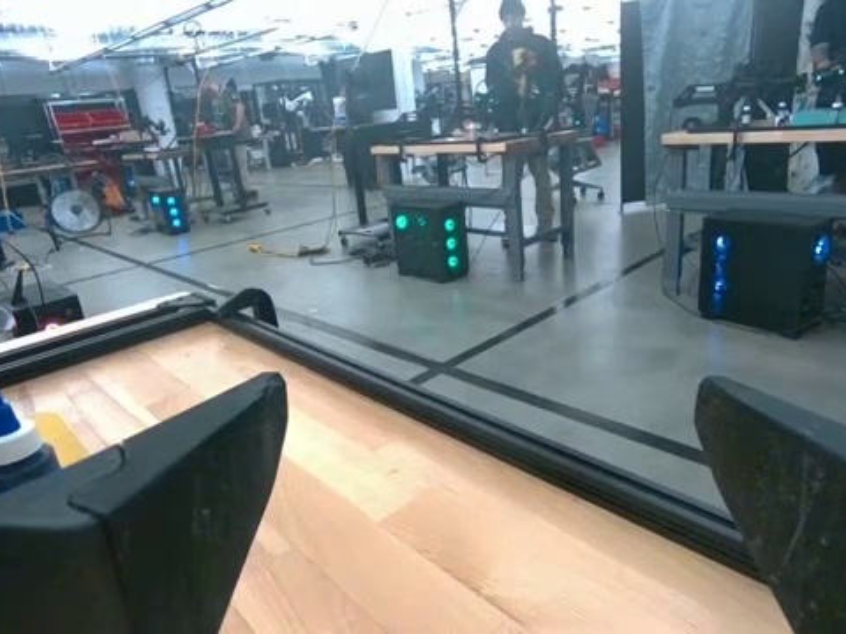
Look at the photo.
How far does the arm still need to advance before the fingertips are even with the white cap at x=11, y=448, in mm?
Approximately 176 mm

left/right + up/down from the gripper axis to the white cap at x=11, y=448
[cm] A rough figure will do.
Left: 25 cm and down: 13 cm

